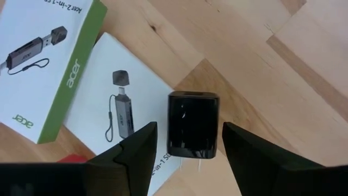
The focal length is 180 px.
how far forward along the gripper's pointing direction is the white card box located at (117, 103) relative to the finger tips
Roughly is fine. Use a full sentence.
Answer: The forward distance from the fingertips along the gripper's axis to the white card box located at (117, 103) is 3 centimeters.
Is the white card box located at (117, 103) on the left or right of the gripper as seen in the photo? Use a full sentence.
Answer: In this image, the white card box located at (117, 103) sits on the gripper's left.
